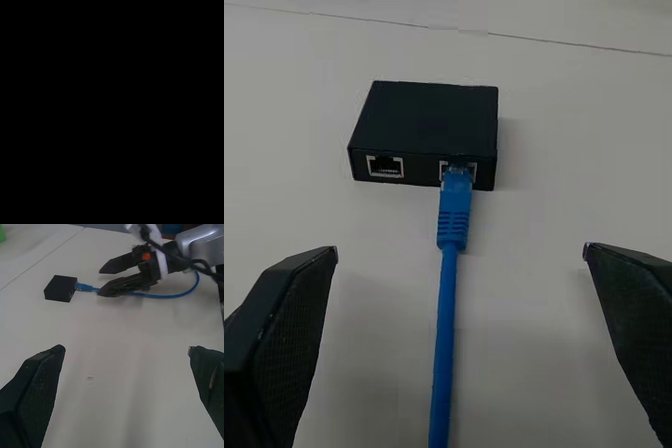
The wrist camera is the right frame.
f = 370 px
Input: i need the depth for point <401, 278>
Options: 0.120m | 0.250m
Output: 0.120m
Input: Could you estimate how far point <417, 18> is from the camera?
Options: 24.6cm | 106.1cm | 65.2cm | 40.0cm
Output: 24.6cm
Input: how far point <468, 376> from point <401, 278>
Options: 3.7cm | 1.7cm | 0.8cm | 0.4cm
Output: 3.7cm
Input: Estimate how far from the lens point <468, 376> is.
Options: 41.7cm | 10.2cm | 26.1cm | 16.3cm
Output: 10.2cm
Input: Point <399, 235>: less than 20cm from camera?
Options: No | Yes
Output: Yes
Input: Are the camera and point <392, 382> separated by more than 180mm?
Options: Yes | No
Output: No
